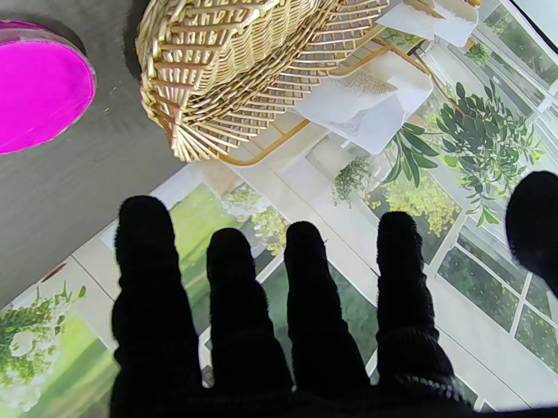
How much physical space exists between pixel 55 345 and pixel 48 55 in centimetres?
43.6

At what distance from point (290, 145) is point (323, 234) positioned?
0.573 feet

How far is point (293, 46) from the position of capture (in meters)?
0.398

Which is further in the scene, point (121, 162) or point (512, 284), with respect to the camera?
point (512, 284)

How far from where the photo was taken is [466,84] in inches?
31.12

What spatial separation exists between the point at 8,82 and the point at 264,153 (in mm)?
408

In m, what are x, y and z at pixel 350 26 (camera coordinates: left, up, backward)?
(-0.093, 0.235, -0.399)

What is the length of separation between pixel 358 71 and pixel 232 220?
417 millimetres

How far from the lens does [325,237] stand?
549 millimetres

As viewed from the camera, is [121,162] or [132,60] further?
[121,162]

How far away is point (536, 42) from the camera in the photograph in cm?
102.7

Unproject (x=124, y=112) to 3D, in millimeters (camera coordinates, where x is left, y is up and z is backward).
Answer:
(145, 92, -316)

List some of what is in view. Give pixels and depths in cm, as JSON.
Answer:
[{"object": "magenta dish", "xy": [10, 93], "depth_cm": 19.7}]

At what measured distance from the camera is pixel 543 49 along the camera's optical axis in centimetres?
103.2

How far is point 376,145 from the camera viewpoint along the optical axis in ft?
2.015

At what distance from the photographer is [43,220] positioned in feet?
1.196

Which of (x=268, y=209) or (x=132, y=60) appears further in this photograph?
(x=268, y=209)

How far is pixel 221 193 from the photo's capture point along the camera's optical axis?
21.66 inches
